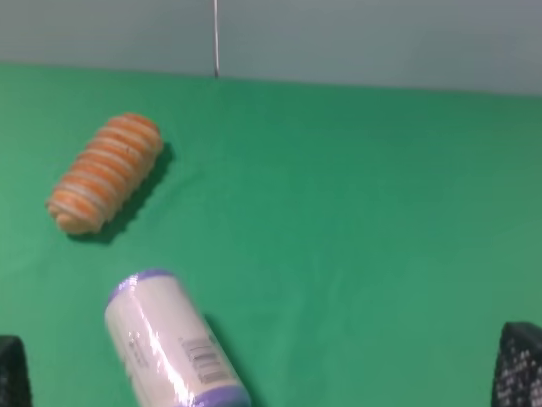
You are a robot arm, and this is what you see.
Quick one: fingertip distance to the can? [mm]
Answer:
Close to 253 millimeters.
